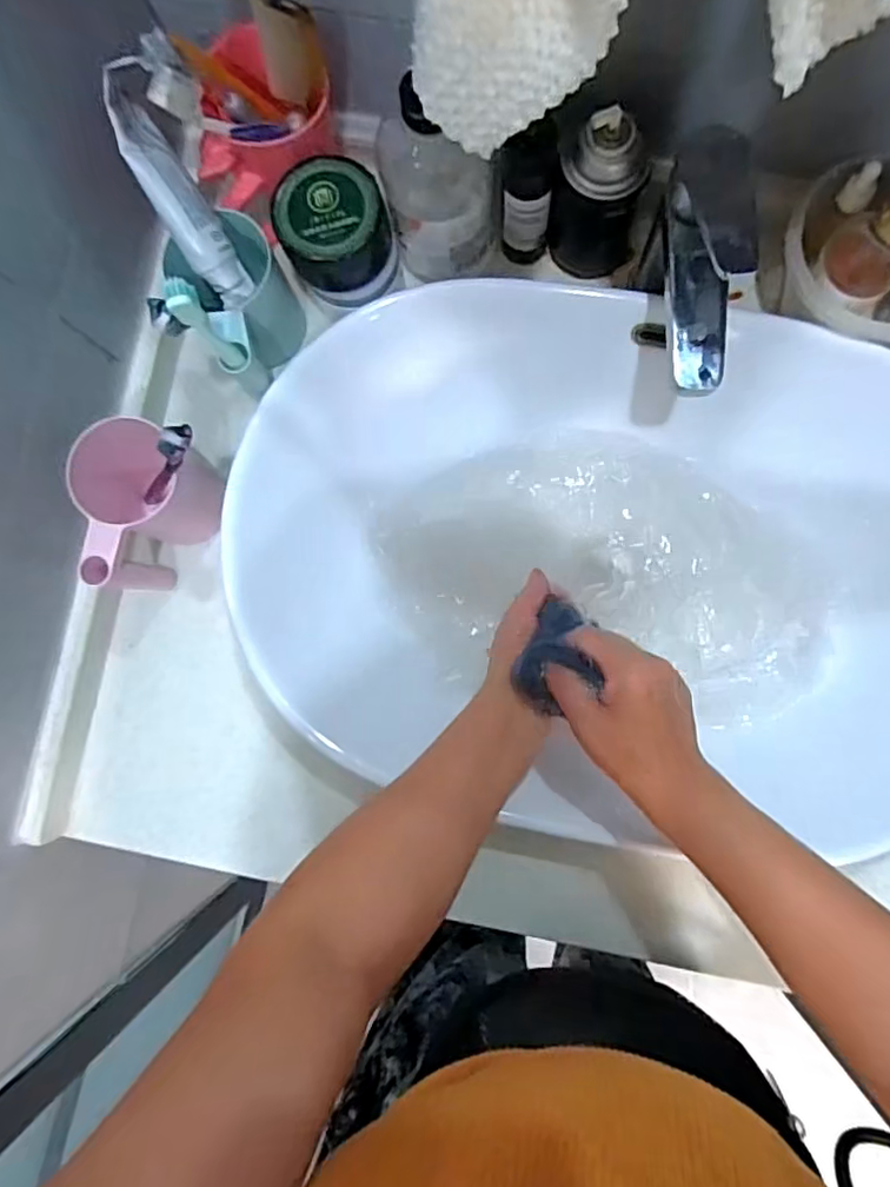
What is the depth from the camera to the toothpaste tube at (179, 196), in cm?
44.0
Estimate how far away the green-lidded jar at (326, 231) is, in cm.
48.7
